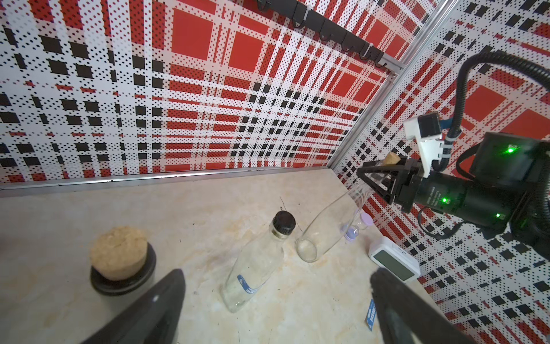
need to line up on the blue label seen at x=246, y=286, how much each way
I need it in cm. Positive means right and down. -4.9, 20.3
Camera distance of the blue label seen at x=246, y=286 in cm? 30.4
